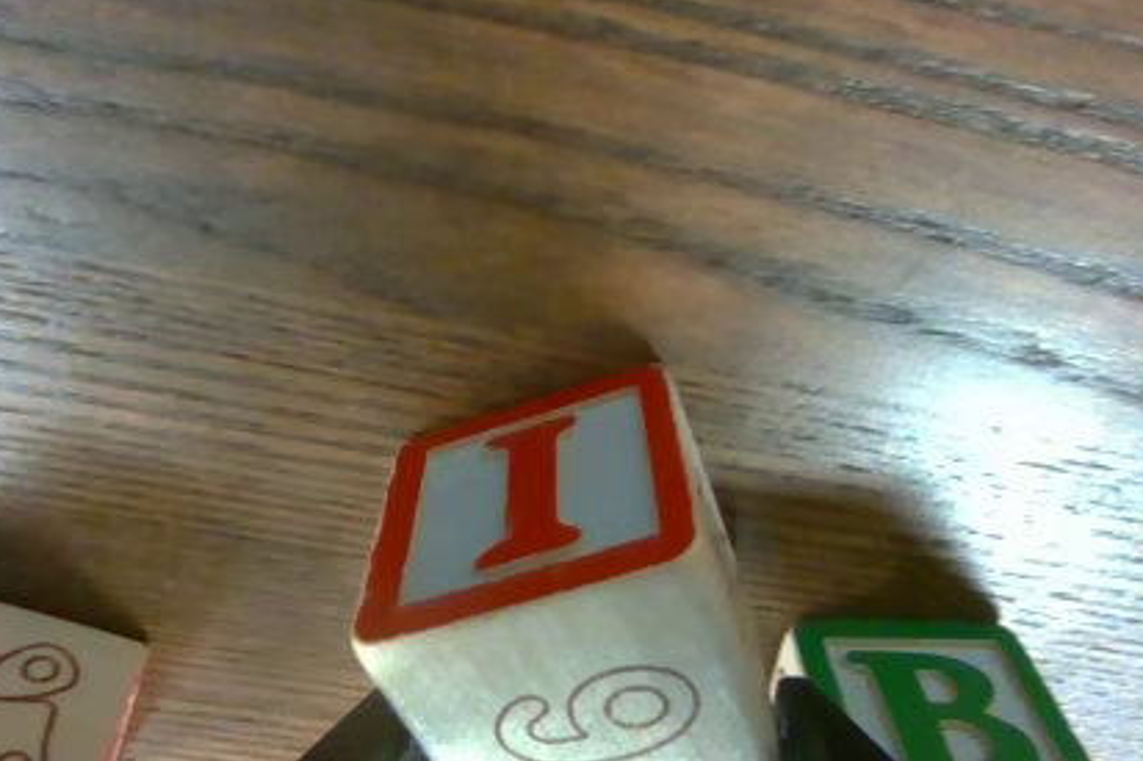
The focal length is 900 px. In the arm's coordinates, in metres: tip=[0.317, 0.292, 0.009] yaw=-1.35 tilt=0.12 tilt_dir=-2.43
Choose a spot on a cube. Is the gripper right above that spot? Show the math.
Cube: pixel (552, 640)
Spot straight below the gripper: (593, 722)
Offset right in the image ≈ -0.004 m
Offset up in the image ≈ 0.024 m
Image right, in the arm's axes = (cos(yaw), sin(yaw)) = (cos(-1.35), sin(-1.35)) = (0.219, -0.976)
Image up, in the arm's axes = (-sin(yaw), cos(yaw)) = (0.976, 0.219)
Move = offset right × image right + offset up × image up = -0.004 × (0.219, -0.976) + 0.024 × (0.976, 0.219) = (0.023, 0.009) m
Goal = tip + move = (0.317, 0.292) + (0.023, 0.009) = (0.340, 0.301) m
Distance to move = √(0.023² + 0.009²) = 0.025 m
Lined up (within 0.02 m)? 0.025 ≥ 0.02, so no
